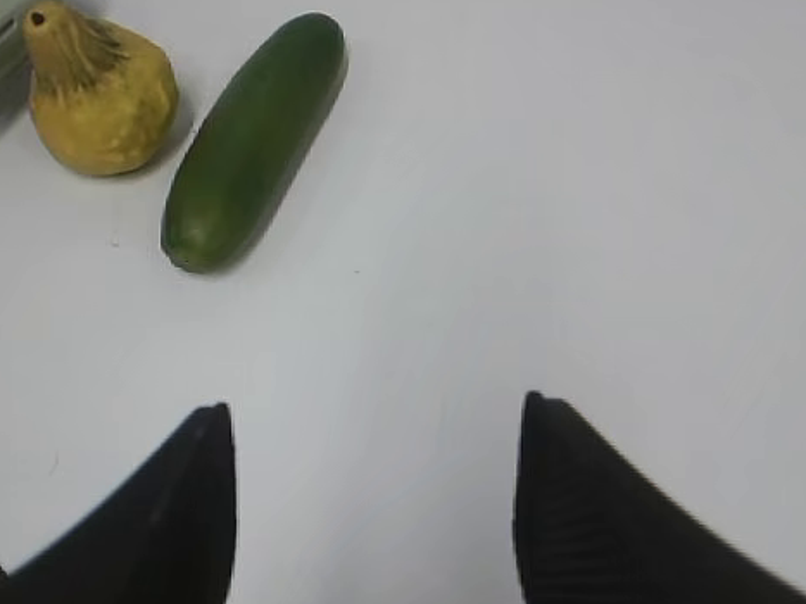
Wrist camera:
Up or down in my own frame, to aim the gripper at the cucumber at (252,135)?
Go down.

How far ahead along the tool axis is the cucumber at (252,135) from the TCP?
Around 11.8 in to go.

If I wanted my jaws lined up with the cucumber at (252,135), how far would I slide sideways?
Should be 2.1 in left.

